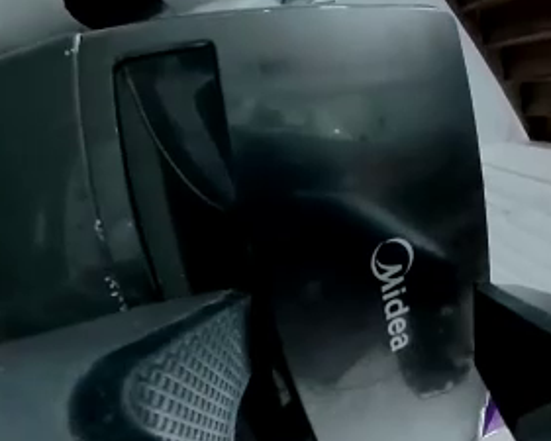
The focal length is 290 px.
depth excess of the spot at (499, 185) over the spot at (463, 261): 188.4 centimetres
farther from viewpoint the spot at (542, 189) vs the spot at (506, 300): The spot at (542, 189)
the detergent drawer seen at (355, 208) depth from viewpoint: 8.9 centimetres
